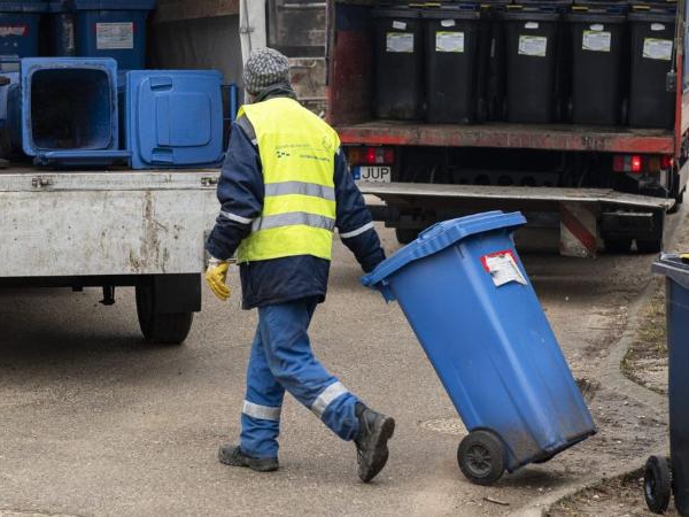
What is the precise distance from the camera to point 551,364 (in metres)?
10.4

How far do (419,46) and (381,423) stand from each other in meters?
12.2

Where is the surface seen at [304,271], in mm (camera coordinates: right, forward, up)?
(-144, 10683, -48)

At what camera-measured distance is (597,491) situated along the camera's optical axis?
1051 cm

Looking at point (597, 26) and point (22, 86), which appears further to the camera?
point (597, 26)

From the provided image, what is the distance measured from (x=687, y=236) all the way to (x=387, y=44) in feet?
16.3

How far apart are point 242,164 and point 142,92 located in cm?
357

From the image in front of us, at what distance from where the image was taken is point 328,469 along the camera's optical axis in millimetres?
11124

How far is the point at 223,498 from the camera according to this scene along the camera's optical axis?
10.3 metres

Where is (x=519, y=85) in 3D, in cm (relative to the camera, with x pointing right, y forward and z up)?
(135, 2260, 133)

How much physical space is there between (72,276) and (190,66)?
10.2 ft

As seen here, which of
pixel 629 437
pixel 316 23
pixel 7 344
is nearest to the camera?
pixel 629 437

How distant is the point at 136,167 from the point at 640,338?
3.70 metres

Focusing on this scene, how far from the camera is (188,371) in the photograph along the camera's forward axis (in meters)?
14.7

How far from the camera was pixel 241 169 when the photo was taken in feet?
34.7

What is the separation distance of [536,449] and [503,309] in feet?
1.66

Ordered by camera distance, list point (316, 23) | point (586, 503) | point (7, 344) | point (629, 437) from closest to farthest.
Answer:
point (586, 503)
point (629, 437)
point (7, 344)
point (316, 23)

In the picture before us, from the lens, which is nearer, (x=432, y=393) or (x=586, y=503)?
(x=586, y=503)

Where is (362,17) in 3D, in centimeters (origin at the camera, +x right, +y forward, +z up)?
(13, 2204, 180)

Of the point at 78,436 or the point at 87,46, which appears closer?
the point at 78,436

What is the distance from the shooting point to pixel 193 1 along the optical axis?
1605 centimetres

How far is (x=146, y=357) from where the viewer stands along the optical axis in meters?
15.3

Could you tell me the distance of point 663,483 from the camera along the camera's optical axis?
977cm
